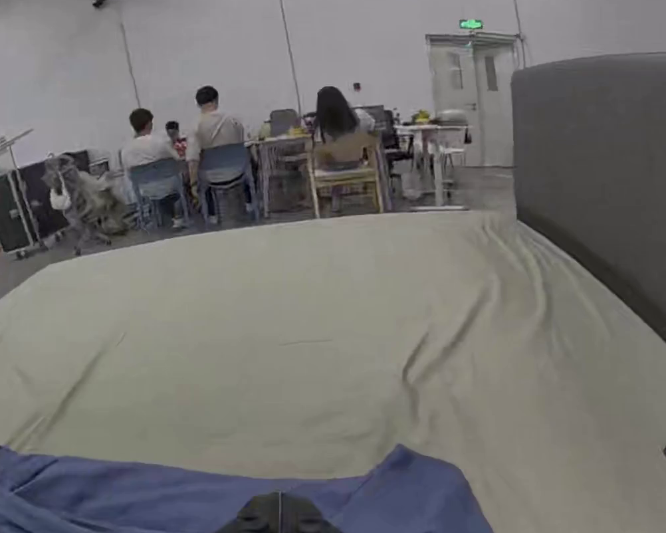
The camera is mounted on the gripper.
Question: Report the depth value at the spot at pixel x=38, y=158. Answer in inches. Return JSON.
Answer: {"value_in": 223.1}

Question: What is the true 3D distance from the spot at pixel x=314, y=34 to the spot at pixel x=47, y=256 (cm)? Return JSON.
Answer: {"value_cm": 498.4}

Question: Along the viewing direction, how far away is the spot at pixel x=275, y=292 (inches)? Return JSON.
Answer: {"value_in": 33.0}

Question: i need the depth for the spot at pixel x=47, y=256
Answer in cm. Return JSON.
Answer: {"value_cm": 410.0}

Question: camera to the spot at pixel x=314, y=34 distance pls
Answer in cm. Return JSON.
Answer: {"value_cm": 520.7}

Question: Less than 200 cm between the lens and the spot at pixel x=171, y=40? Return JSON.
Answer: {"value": false}

